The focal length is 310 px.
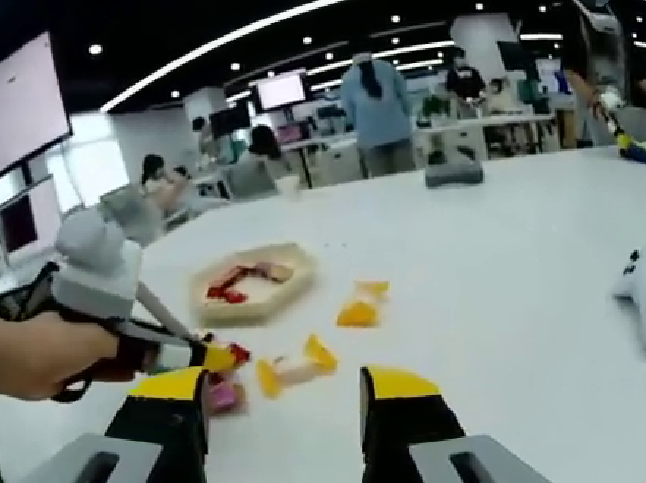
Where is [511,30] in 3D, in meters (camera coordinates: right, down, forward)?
(3.463, -3.553, 3.705)

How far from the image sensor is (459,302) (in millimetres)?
330

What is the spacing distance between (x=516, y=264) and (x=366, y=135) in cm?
193.8

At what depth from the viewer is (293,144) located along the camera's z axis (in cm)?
286.4

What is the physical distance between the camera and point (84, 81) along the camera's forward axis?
2.98 meters

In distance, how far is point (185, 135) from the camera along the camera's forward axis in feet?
17.10

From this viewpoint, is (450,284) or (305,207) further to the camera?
(305,207)

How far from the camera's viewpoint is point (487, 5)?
3587mm

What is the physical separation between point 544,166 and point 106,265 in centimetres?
102.0

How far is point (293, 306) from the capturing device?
1.343 feet

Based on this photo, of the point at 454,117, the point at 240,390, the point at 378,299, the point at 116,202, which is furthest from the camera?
the point at 454,117

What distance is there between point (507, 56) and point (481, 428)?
382.3 centimetres

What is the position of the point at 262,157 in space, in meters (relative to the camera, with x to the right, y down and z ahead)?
(-0.436, -0.620, 2.192)

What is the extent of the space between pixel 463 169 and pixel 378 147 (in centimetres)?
154.3

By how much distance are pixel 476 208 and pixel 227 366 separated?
54.1 cm

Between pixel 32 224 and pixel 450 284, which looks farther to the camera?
pixel 32 224

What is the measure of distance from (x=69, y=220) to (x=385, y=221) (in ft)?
1.85

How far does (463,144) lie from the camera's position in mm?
2449

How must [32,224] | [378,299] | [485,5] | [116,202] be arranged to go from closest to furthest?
[378,299], [32,224], [116,202], [485,5]

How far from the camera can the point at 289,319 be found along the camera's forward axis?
0.38 m

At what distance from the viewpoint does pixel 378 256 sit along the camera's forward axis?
492mm

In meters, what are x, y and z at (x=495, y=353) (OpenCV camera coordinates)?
(0.162, 0.104, 0.241)

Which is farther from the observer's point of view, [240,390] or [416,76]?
[416,76]
